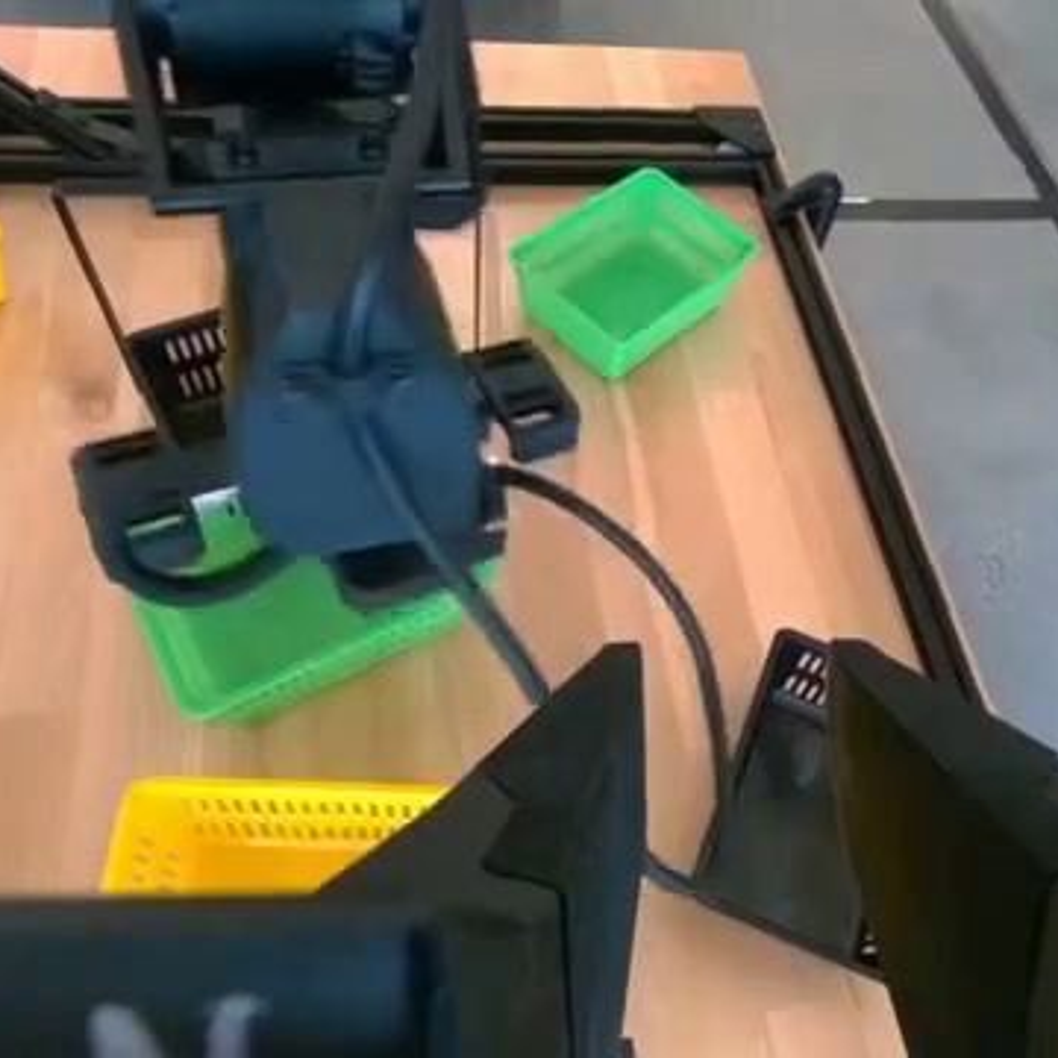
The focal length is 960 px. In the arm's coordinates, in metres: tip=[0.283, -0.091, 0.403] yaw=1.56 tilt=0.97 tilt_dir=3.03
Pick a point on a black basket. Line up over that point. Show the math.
Black basket: pixel (777, 868)
Going straight down, the gripper lands: below the picture
Gap right in the picture ≈ 0.120 m
Gap up in the picture ≈ 0.094 m
Picture right, in the arm's axes = (cos(yaw), sin(yaw)) = (cos(1.56), sin(1.56)) = (0.011, 1.000)
Picture up, in the arm's axes = (-sin(yaw), cos(yaw)) = (-1.000, 0.011)
Move = gap right × picture right + gap up × picture up = 0.120 × (0.011, 1.000) + 0.094 × (-1.000, 0.011) = (-0.093, 0.121) m
Goal = tip + move = (0.283, -0.091) + (-0.093, 0.121) = (0.190, 0.030) m
Distance to move = √((-0.093)² + 0.121²) = 0.153 m
Lined up before moving (within 0.02 m)? 0.153 ≥ 0.02, so no
